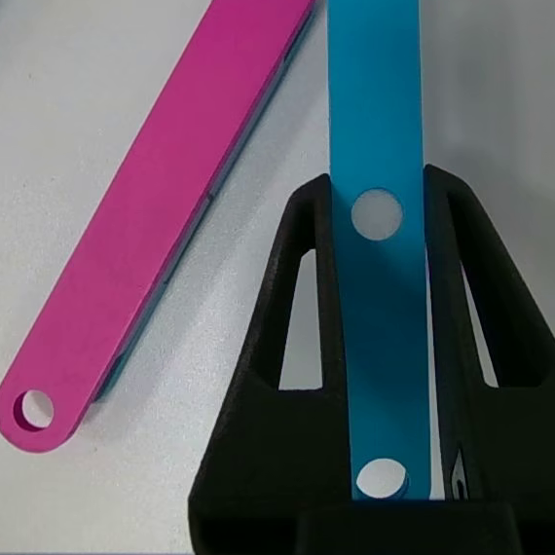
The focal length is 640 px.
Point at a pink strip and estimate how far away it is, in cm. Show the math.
Pixel: (159, 195)
Opposite edges: (118, 170), (200, 215)
Span in the image = sqrt((200 - 118)**2 + (215 - 170)**2) = 94 px
True span ~ 2.1 cm
Depth = focal length * true span / span in the image = 640 * 2.1 / 94 = 14.3 cm
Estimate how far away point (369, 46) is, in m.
0.129
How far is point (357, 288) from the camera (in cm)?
12.7
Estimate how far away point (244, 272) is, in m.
0.151
